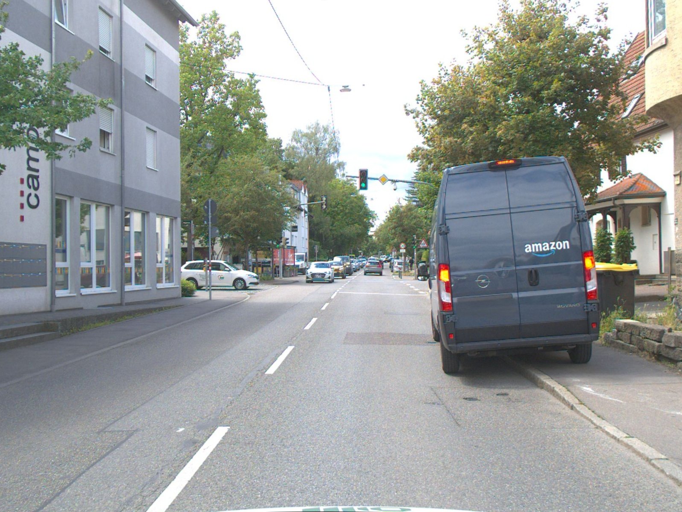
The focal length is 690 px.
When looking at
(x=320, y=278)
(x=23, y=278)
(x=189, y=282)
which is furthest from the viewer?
(x=320, y=278)

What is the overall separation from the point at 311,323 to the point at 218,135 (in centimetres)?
3998

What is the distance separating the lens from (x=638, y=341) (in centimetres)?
1028

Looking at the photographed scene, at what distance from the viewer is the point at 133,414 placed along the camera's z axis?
7.24 meters

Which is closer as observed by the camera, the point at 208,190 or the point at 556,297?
the point at 556,297

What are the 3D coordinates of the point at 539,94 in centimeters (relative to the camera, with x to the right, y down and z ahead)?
(544, -422, 1897)

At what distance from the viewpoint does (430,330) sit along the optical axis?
1591 centimetres

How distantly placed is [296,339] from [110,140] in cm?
1147

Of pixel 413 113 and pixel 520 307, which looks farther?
pixel 413 113

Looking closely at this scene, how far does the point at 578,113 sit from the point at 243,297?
1531 cm

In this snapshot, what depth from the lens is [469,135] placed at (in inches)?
780

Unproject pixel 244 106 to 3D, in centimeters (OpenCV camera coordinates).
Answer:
(-746, -1090, 5263)

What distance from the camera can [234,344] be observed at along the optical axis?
13.4m

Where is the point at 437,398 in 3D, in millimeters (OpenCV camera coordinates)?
(1110, 1558, 7966)

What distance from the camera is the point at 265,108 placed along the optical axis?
5602 centimetres

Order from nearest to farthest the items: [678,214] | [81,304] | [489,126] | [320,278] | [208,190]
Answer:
[678,214]
[81,304]
[489,126]
[320,278]
[208,190]

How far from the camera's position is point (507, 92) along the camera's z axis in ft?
60.8

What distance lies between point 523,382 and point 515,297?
3.67 feet

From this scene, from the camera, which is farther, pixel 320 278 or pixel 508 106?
pixel 320 278

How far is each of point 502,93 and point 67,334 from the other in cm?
1240

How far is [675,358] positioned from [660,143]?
12.1 meters

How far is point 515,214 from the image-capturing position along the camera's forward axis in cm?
884

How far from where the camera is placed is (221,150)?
53.9 metres
